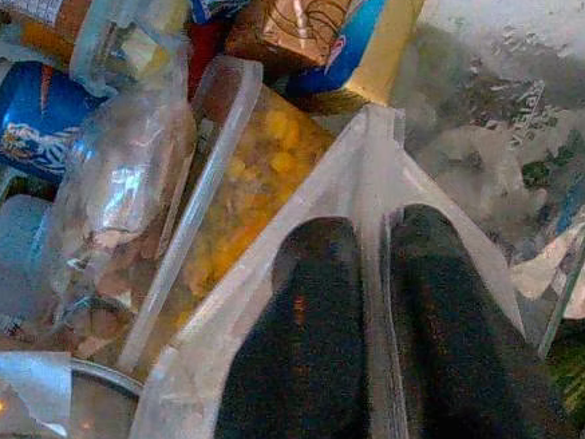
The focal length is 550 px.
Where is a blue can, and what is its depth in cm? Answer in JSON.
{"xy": [28, 110], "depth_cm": 32.5}
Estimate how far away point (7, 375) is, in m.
0.203
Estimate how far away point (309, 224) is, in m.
0.091
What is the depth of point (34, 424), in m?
0.205
